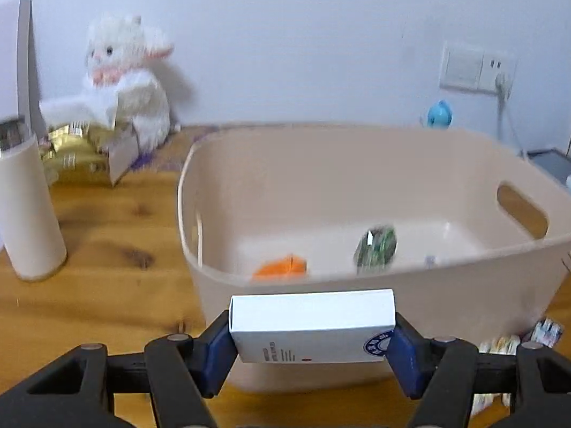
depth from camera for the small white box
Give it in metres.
0.126

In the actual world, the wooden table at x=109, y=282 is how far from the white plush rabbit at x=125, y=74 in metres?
0.356

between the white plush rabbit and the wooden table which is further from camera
white plush rabbit

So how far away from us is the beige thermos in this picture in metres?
0.294

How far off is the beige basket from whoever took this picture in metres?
0.243

